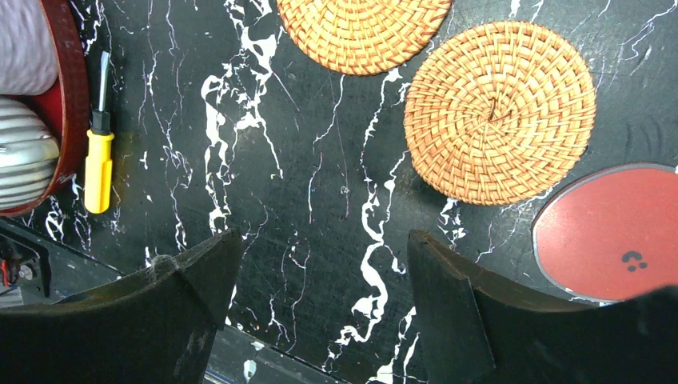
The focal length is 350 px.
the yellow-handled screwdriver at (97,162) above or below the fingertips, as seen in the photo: Above.
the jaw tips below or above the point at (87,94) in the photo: Below.
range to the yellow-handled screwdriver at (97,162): 11.8 inches.
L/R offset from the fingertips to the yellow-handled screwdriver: Left: 7.9 inches.
